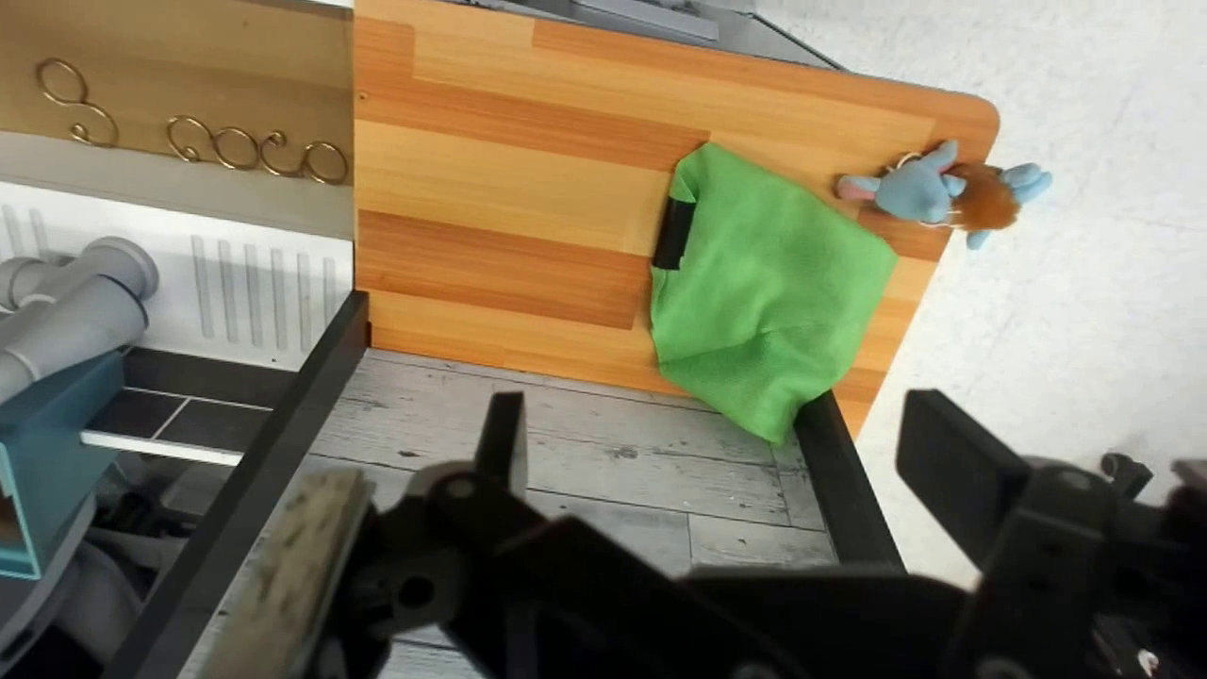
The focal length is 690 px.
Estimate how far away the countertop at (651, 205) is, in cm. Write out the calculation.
Real size ≈ 26.3 cm
Edge pixels: (620, 383), (680, 45)
Size in pixels = √((680 − 620)² + (383 − 45)²) = 343 px
Depth = focal length × real size / size in pixels = 690 × 26.3 / 343 = 52.9 cm
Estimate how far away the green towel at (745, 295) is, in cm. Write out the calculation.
Real size ≈ 18.0 cm
Edge pixels: (689, 392), (808, 189)
Size in pixels = √((808 − 689)² + (392 − 189)²) = 235 px
Depth = focal length × real size / size in pixels = 690 × 18.0 / 235 = 52.9 cm
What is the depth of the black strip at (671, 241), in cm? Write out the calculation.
Real size ≈ 5.2 cm
Edge pixels: (665, 269), (681, 201)
Size in pixels = √((681 − 665)² + (269 − 201)²) = 70 px
Depth = focal length × real size / size in pixels = 690 × 5.2 / 70 = 51.3 cm
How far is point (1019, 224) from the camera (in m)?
1.165
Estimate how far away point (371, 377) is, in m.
0.528
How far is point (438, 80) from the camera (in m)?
0.458
